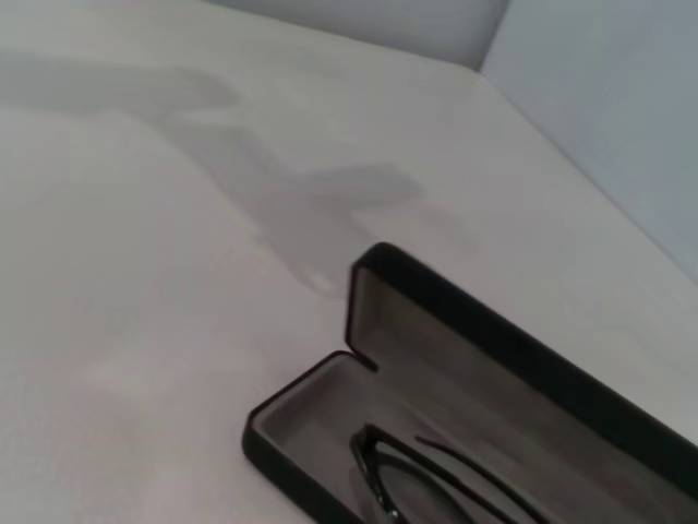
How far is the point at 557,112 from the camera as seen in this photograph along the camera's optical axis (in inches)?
23.33

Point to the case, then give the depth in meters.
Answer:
[286, 424], 0.254 meters

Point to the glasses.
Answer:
[375,471]

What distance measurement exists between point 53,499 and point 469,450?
0.504ft

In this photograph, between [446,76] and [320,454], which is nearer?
[320,454]

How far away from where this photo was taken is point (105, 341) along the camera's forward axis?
0.266 metres

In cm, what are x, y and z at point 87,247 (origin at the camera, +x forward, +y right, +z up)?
(30.4, -12.3, 0.8)

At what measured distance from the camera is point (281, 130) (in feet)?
1.506

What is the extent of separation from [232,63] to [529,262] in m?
0.281

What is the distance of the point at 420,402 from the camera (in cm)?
27.8

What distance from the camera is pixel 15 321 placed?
25.9cm

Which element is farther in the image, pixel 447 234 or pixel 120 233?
pixel 447 234

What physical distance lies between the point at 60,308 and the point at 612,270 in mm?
352

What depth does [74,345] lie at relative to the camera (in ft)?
0.851

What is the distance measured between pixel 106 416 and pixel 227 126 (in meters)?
0.249

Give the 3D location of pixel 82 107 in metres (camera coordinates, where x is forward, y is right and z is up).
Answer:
(0.404, -0.166, 0.095)

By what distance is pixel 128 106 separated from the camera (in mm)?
422

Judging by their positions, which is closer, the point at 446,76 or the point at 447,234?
the point at 447,234

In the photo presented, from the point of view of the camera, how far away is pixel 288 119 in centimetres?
47.7
